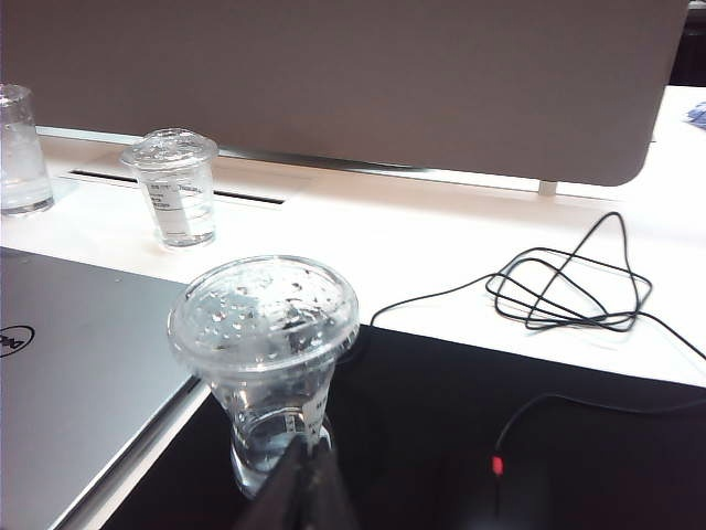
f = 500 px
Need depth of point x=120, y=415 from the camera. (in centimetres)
roughly 32.9 centimetres
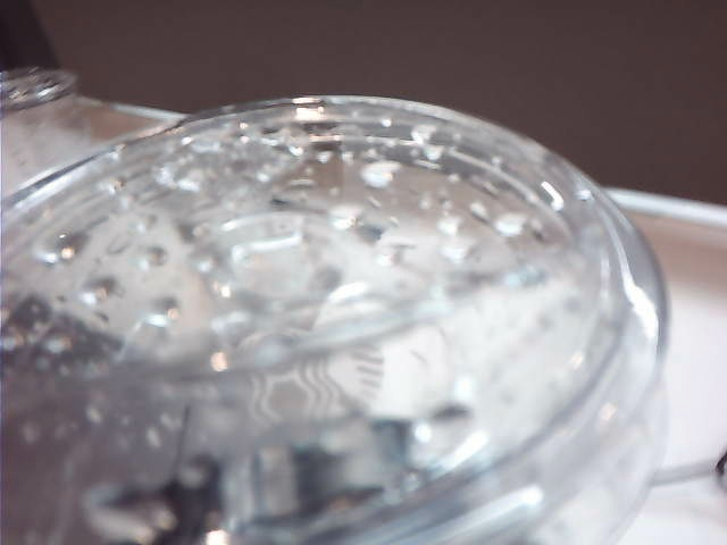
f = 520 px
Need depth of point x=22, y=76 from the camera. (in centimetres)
roughly 51.7 centimetres
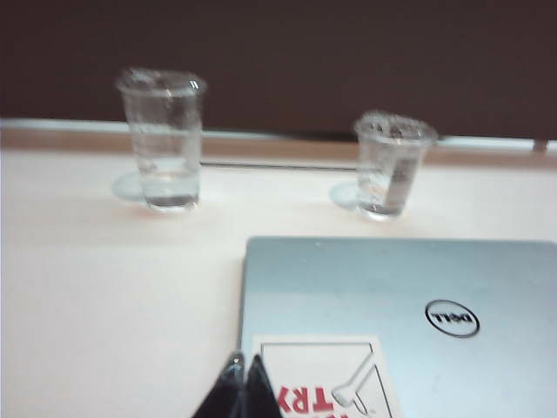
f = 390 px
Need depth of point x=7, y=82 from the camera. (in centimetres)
roughly 65.0 centimetres
